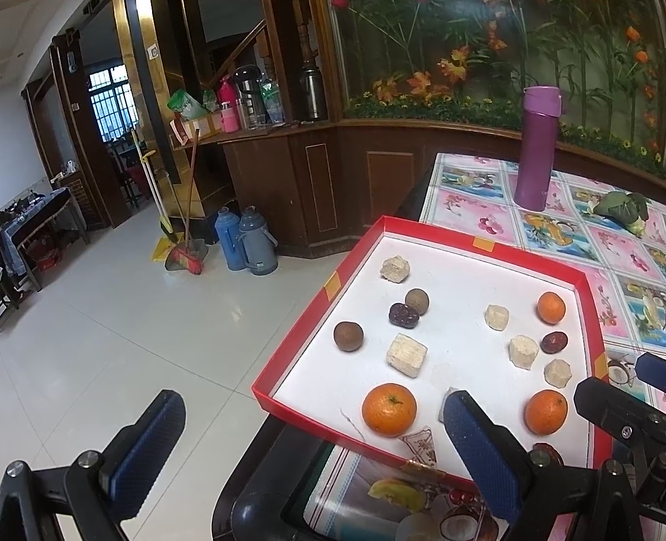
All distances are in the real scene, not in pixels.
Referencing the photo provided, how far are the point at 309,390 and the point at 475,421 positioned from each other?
154mm

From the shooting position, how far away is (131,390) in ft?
3.65

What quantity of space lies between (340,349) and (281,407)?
0.08m

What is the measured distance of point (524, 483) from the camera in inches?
2.05

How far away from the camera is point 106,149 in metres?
2.59

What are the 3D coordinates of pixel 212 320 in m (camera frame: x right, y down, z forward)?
(-0.603, 0.245, 1.448)

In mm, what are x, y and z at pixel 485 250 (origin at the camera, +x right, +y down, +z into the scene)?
(175, -26, 325)

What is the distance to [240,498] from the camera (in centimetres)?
16.0

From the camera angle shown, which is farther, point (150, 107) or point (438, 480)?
point (150, 107)

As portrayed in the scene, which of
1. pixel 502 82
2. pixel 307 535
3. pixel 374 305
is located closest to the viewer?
pixel 307 535

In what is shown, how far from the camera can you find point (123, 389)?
1.12m

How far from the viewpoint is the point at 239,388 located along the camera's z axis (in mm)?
1115

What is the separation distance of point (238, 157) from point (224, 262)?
68.2 centimetres

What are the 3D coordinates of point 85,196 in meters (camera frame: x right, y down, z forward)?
(-2.820, -0.953, 2.664)

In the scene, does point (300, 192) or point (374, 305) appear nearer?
point (374, 305)

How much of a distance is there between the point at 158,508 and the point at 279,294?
1.14m

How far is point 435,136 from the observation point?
48.80 inches

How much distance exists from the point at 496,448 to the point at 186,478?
1.13 m

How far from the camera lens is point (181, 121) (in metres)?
1.56

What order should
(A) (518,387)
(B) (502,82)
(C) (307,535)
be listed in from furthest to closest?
1. (B) (502,82)
2. (A) (518,387)
3. (C) (307,535)

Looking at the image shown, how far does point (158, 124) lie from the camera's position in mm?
1645

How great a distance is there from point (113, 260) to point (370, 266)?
2.67 m

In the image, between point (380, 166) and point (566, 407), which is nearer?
point (566, 407)
